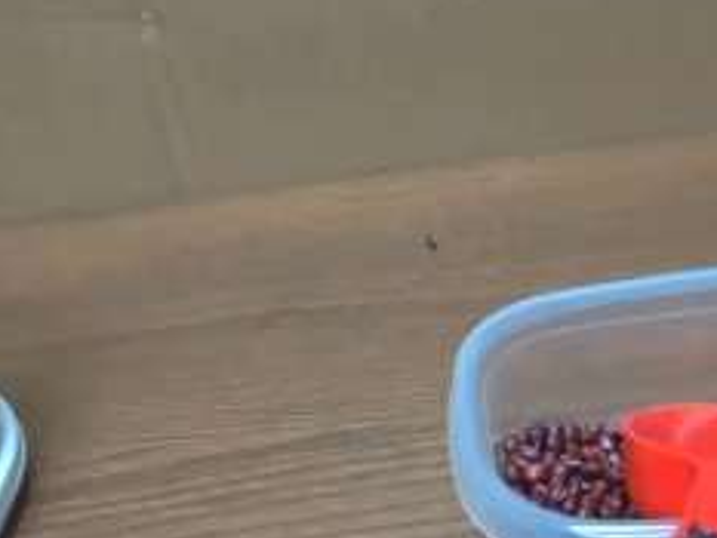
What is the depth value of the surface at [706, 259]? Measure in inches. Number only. 19.0
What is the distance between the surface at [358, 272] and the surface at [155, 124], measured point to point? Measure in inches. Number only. 7.4
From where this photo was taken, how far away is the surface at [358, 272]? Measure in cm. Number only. 52.7
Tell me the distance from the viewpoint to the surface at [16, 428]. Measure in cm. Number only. 41.5
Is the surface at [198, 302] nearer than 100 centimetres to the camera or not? yep
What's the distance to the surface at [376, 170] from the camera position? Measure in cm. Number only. 63.3
